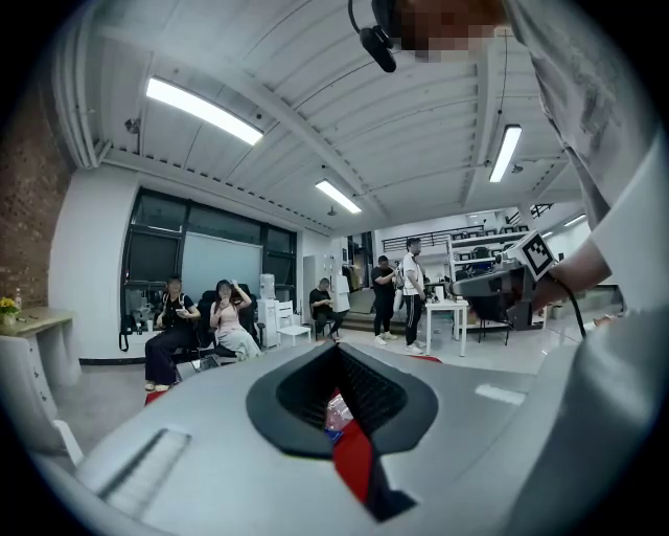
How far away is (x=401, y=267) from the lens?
2514mm

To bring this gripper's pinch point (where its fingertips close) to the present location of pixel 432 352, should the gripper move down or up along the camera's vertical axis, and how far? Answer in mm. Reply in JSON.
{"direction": "down", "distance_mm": 1349}

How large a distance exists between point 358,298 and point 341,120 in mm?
4591

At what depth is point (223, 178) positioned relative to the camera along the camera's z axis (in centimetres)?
220.0

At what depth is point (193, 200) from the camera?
2.179m

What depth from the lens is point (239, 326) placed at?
1.691m

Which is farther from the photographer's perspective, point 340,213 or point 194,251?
point 340,213

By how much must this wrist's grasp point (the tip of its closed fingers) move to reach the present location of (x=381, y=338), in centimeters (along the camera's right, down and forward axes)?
(93.2, 142.2, 274.5)

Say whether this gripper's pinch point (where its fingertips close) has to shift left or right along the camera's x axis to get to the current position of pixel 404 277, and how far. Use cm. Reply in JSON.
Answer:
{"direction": "right", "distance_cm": 113.5}

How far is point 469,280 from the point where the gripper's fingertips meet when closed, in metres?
0.229

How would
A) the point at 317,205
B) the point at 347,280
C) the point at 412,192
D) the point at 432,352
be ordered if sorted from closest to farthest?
1. the point at 432,352
2. the point at 412,192
3. the point at 317,205
4. the point at 347,280

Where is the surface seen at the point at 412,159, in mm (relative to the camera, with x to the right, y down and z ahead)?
(1217, -1598, 2018)

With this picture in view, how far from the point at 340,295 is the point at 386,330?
178.8 cm

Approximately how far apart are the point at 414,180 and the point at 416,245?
1.232 metres

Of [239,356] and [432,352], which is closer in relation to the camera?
[239,356]

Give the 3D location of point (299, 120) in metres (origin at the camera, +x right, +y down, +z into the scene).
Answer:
(-0.357, -1.520, 1.321)

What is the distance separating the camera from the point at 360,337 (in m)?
3.164

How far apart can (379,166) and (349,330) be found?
140.79 inches

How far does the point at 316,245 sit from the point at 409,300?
3.072 metres

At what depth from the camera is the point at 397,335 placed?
121.25 inches

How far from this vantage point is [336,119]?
142.1 centimetres

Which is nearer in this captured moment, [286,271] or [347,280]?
[286,271]

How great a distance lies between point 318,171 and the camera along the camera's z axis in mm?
2349

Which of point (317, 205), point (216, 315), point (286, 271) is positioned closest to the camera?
point (216, 315)

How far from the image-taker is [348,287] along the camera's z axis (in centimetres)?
501.5

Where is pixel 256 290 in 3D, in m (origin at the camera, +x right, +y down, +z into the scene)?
(-1.700, 0.600, 3.285)

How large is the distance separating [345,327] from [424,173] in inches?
151.72
